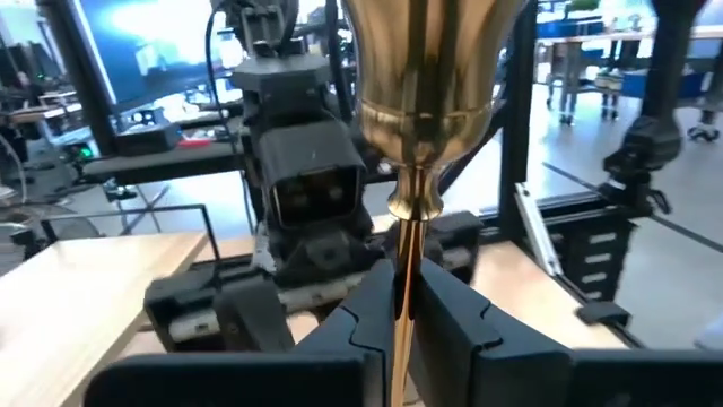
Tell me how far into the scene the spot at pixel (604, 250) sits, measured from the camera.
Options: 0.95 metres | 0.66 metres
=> 0.66 metres
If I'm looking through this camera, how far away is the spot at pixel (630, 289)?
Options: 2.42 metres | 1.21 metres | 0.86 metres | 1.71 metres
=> 1.71 metres
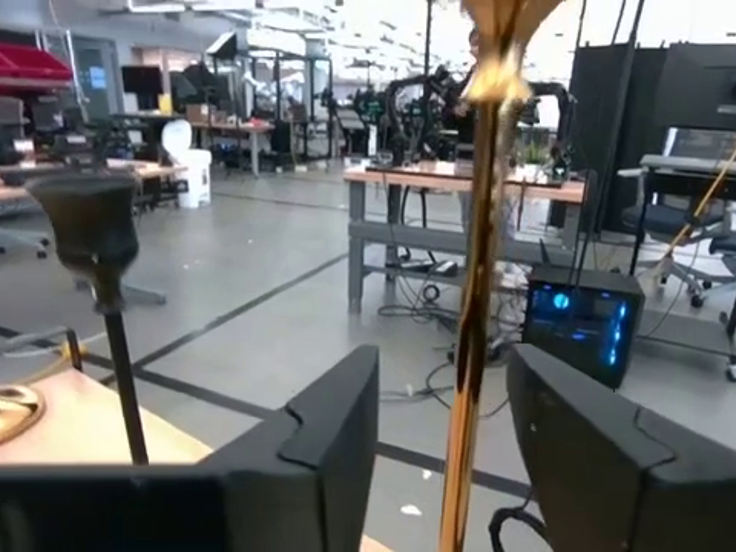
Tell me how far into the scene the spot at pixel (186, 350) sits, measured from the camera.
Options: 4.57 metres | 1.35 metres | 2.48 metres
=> 2.48 metres
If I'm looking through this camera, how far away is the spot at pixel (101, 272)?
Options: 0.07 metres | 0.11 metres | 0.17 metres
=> 0.17 metres
